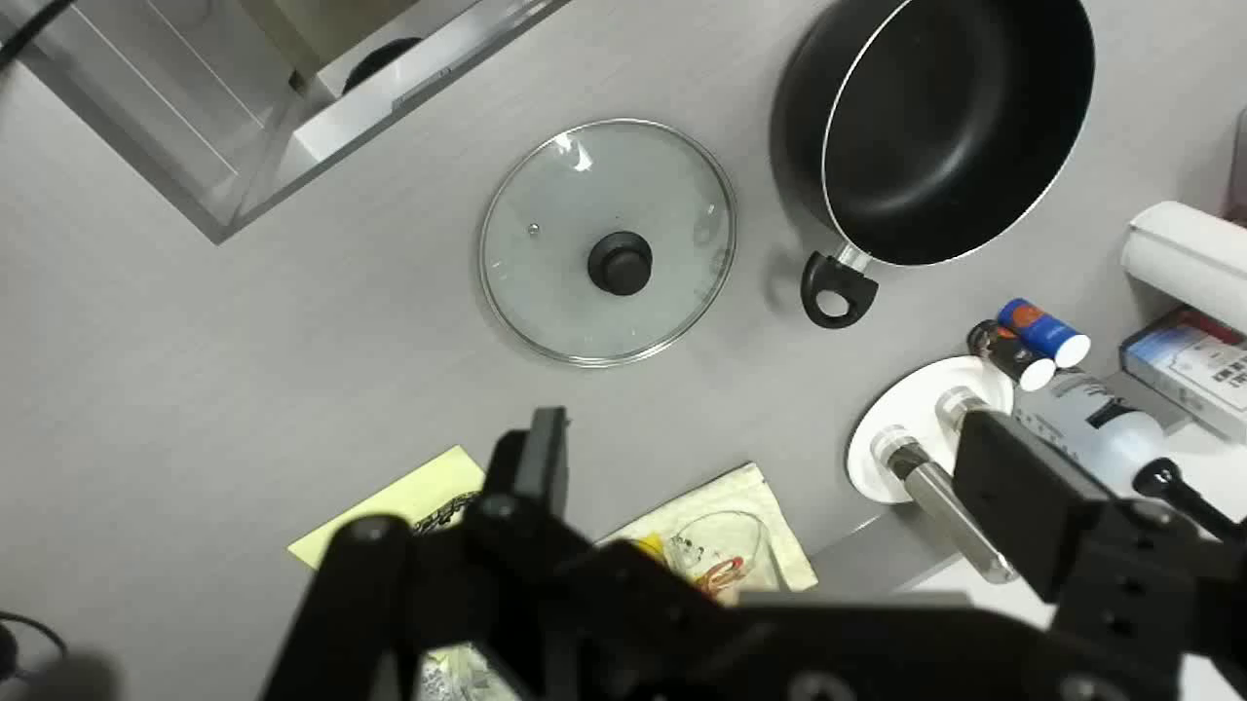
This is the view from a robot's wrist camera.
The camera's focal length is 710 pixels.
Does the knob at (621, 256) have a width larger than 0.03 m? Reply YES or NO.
YES
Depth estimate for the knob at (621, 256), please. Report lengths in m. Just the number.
0.650
